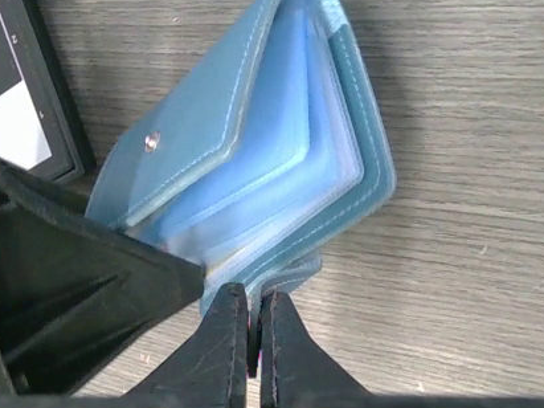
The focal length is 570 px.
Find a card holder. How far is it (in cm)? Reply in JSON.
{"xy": [248, 170], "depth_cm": 17.0}
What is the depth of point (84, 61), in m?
0.257
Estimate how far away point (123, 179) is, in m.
0.190
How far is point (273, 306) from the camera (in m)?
0.126
